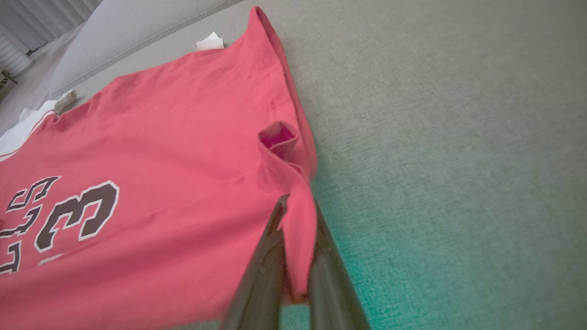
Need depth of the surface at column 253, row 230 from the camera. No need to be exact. About 12 cm.
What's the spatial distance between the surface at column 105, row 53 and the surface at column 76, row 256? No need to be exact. I'd say 57 cm.
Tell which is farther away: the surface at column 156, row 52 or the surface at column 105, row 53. It would be the surface at column 105, row 53.
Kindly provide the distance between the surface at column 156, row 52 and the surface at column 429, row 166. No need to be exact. Estimated: 34 cm.
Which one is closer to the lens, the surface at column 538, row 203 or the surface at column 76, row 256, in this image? The surface at column 538, row 203, by the look of it.
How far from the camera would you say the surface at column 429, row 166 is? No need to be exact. Maybe 13 cm.
